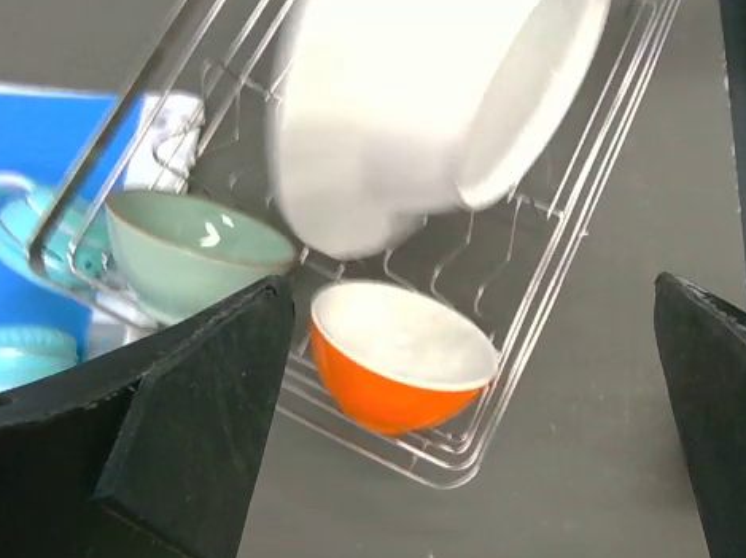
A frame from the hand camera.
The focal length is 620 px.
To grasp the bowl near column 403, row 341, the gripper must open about ten centimetres.
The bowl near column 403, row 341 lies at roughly forty centimetres from the camera.
